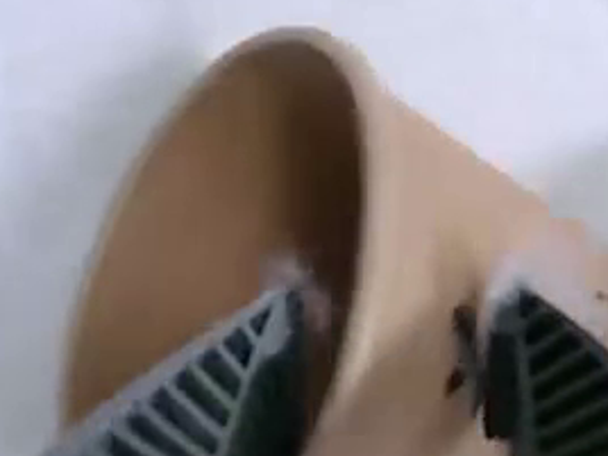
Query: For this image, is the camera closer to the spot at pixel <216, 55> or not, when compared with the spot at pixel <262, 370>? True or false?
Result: false
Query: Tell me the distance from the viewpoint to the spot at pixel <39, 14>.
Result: 0.150 m
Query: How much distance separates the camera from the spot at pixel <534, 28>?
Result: 0.173 m
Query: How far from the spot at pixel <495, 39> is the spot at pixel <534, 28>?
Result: 0.007 m
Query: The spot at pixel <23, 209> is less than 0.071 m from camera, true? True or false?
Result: false
